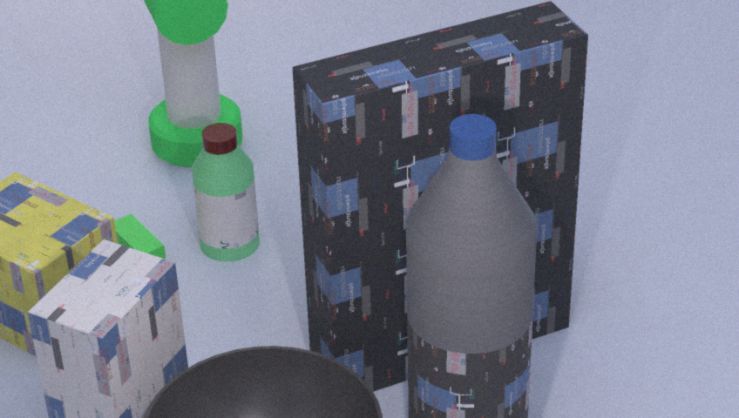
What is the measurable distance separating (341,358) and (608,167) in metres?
0.403

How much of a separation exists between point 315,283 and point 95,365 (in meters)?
0.197

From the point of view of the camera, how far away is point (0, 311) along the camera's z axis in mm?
1329

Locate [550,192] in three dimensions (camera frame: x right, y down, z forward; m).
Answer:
(0.140, -0.013, 1.248)

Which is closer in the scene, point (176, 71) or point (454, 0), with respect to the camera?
point (176, 71)

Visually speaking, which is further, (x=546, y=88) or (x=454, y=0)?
(x=454, y=0)

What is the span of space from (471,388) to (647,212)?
0.420 metres

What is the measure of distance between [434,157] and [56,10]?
2.481ft

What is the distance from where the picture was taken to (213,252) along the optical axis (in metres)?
1.425

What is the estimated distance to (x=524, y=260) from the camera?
1.065 meters

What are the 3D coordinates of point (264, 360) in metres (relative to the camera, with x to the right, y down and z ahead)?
(-0.081, 0.116, 1.237)

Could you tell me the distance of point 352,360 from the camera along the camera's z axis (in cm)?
125.9

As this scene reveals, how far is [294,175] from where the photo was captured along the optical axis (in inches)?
60.25

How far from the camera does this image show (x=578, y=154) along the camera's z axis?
48.74 inches

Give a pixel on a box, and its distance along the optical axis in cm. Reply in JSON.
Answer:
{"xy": [400, 144], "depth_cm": 115.8}

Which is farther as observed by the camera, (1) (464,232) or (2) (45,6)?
(2) (45,6)

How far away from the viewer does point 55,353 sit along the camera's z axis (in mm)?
1142

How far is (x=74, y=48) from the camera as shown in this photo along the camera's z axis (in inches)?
68.01
